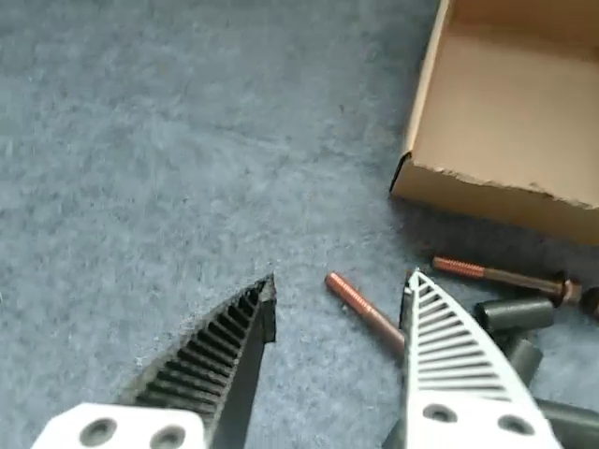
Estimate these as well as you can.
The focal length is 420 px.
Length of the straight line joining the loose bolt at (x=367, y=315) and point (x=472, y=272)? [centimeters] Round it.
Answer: 6 cm
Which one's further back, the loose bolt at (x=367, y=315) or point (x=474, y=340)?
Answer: the loose bolt at (x=367, y=315)
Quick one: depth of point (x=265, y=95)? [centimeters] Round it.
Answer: 28 cm
